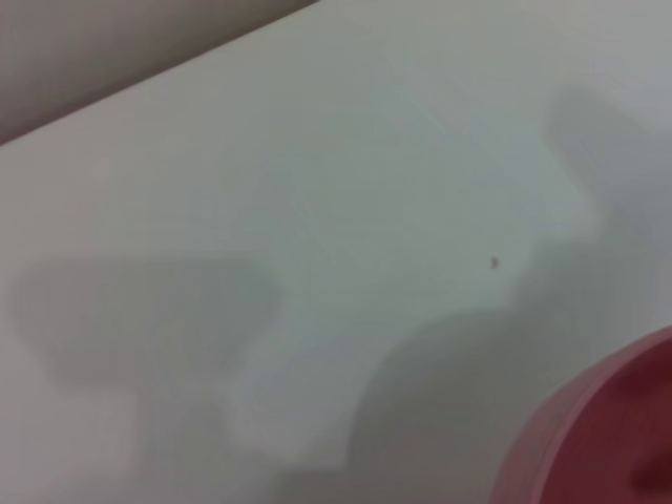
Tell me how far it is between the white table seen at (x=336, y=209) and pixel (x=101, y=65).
Approximately 14.4 centimetres.
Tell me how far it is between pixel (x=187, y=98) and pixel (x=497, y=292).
Approximately 18.5 centimetres.
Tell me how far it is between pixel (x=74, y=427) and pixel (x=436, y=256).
Approximately 17.8 centimetres.
